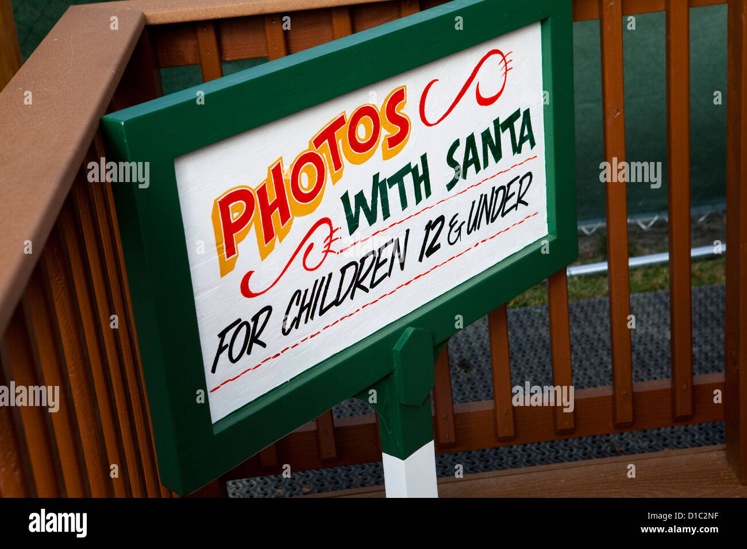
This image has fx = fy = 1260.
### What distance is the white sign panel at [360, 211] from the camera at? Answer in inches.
63.4 inches

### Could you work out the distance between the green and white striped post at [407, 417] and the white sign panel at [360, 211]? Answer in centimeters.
31.2 centimeters

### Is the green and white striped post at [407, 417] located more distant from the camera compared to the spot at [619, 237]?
no

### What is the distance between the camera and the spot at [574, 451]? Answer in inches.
95.3 inches

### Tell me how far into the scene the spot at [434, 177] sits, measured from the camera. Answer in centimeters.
169.1 centimeters

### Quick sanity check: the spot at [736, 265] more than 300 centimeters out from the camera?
no

